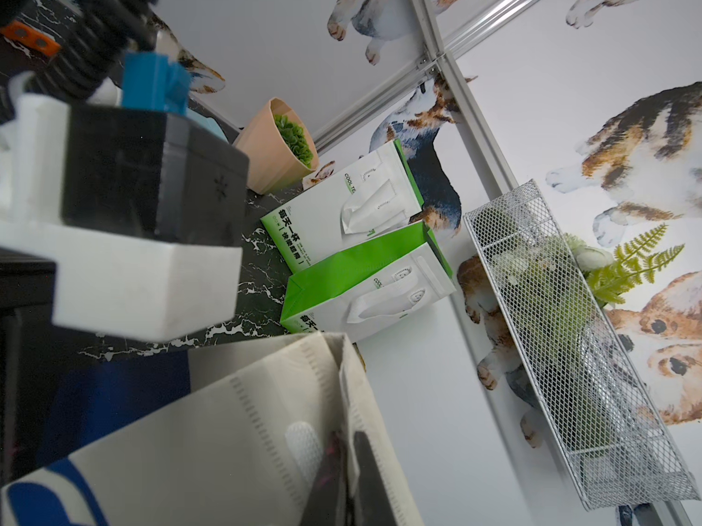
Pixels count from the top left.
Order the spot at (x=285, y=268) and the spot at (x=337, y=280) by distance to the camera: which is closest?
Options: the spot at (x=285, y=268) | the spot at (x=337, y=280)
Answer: the spot at (x=337, y=280)
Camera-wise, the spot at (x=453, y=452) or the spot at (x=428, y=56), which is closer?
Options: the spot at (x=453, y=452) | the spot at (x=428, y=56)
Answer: the spot at (x=453, y=452)
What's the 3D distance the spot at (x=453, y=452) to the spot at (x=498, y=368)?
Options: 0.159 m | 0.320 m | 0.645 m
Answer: 0.159 m
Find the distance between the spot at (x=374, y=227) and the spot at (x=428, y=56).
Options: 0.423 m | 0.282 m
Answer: 0.423 m
